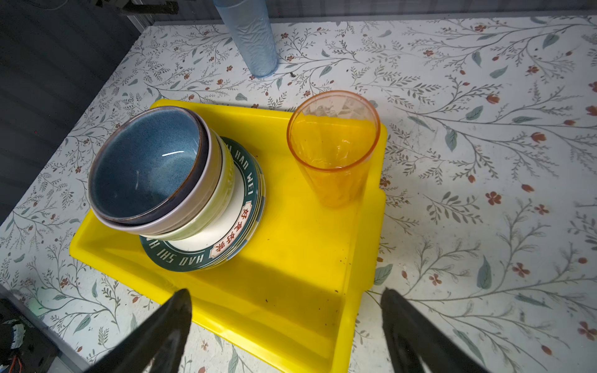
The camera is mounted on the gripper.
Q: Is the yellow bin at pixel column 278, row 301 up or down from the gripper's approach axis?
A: Down
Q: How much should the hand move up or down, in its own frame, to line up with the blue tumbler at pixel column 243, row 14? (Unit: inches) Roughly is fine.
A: Up by 6 inches
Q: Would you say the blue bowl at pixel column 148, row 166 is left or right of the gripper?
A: Left
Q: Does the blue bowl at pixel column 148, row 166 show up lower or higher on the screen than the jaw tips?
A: Higher
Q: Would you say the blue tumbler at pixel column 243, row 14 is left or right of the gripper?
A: Left
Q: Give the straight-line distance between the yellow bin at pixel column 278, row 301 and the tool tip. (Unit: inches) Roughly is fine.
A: Around 8 inches
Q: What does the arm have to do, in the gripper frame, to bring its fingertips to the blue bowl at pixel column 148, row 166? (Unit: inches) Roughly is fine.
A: Left by 8 inches; down by 1 inch; forward by 8 inches
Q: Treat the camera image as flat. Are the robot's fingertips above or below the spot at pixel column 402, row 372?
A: Above
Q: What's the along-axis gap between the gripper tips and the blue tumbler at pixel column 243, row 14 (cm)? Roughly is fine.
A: Around 35 centimeters
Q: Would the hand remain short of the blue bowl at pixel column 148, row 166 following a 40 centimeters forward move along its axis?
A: No
